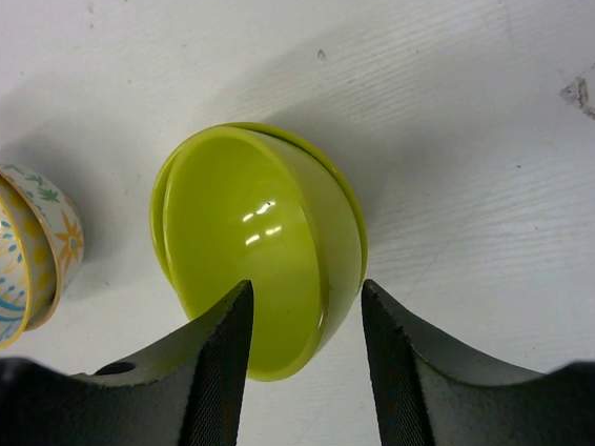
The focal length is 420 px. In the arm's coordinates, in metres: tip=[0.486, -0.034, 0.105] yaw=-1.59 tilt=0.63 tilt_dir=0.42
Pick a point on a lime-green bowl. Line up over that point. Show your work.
Lime-green bowl: pixel (255, 211)
Where the gripper would land: (310, 275)
Error right in the picture ≈ -0.057 m
Error up in the picture ≈ -0.001 m
Picture right, in the arm's axes = (cos(yaw), sin(yaw)) = (cos(-1.59), sin(-1.59)) = (-0.019, -1.000)
Picture up, in the arm's axes = (-sin(yaw), cos(yaw)) = (1.000, -0.019)
Move = error right × picture right + error up × picture up = -0.057 × (-0.019, -1.000) + (-0.001) × (1.000, -0.019) = (0.000, 0.057) m
New position = tip + move = (0.486, -0.034) + (0.000, 0.057) = (0.486, 0.023) m
Distance to move = √(0.000² + 0.057²) = 0.057 m
Already lined up (within 0.02 m)? 0.057 ≥ 0.02, so no
